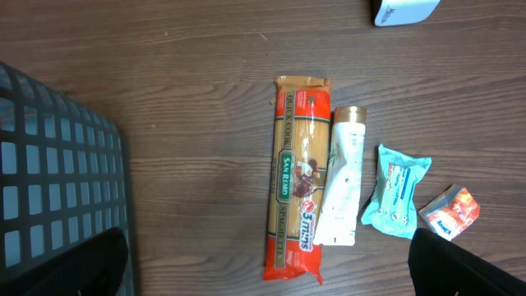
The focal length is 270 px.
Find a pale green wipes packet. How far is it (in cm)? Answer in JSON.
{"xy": [389, 213], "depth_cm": 39.7}
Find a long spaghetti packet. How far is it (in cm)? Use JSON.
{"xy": [300, 155], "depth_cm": 40.4}
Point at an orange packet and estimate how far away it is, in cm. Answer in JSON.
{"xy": [452, 210], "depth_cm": 38.7}
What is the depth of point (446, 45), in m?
0.443
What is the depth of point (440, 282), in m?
0.073
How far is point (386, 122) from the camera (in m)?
0.438
